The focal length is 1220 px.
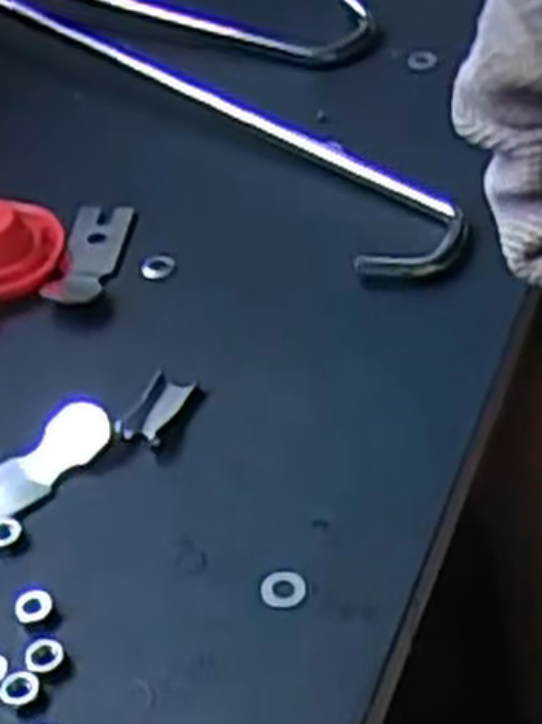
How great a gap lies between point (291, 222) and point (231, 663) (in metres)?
0.199

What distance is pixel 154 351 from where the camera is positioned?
0.396 meters

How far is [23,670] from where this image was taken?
1.001 feet

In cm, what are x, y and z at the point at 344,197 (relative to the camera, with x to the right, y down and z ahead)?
(2.7, -6.0, 46.4)

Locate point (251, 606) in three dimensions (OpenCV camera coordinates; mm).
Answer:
(-5, 65, 322)

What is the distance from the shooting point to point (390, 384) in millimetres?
387

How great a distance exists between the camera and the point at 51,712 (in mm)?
301

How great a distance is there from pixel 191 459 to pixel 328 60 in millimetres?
232

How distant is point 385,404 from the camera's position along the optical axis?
0.380 metres

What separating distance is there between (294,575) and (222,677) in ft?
0.119

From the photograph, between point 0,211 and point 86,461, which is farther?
point 0,211

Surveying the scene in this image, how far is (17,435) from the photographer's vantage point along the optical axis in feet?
1.218

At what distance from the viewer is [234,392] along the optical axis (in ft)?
1.273

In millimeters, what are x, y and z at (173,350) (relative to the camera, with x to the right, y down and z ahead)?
(-32, -3, 398)

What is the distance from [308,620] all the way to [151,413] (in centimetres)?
9.1

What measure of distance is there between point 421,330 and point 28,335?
0.423ft

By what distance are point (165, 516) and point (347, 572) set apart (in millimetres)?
55

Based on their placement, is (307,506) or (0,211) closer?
(307,506)

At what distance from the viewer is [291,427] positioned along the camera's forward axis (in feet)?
1.233

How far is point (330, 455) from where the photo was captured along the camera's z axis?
36.1cm
